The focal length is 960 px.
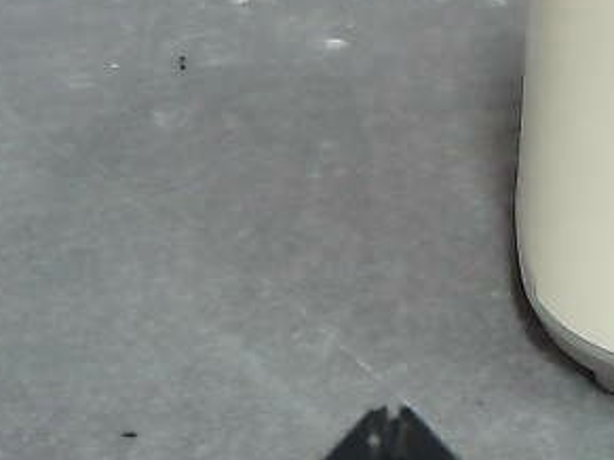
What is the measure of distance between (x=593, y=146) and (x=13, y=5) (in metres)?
0.42

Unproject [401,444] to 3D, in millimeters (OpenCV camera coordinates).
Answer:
(12, 26, 116)

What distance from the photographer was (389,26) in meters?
0.51

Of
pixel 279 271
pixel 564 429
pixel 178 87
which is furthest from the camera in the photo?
pixel 178 87

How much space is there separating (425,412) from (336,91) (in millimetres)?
211

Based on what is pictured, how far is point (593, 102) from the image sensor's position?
223 millimetres

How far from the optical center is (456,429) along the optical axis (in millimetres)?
271

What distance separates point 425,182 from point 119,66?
18.8cm

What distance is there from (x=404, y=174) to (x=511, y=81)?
96 mm

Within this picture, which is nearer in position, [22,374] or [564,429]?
[564,429]

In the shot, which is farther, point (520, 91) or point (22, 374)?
point (520, 91)

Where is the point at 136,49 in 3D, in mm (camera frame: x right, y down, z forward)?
(-87, -93, 505)

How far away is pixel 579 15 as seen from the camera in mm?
218

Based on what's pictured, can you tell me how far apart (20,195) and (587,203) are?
9.50 inches

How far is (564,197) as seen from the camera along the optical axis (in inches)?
9.72

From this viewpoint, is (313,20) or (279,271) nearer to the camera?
(279,271)

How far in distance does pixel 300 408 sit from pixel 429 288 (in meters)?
0.07

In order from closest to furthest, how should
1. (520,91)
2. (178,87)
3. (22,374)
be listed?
(22,374)
(520,91)
(178,87)

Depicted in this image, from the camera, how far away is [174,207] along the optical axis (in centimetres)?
37.8

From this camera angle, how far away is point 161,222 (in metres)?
0.37

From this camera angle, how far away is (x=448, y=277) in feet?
1.08

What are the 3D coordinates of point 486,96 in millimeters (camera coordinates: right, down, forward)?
(82, -62, 436)

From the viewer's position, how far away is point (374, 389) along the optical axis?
287 millimetres
